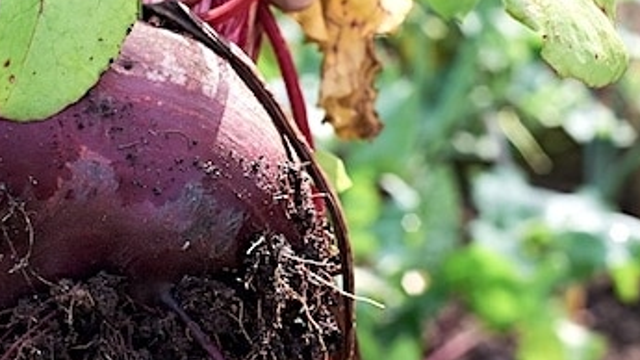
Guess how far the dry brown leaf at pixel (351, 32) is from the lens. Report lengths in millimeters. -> Roughly 718 millimeters from the viewpoint.
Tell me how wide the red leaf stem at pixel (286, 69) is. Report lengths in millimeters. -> Approximately 5 millimeters.
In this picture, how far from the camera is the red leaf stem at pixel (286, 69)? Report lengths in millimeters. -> Looks like 681 millimeters.
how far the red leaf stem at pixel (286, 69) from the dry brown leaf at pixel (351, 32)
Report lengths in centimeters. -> Around 4.6 centimeters.
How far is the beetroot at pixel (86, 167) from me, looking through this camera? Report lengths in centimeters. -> It's about 57.2 centimeters away.
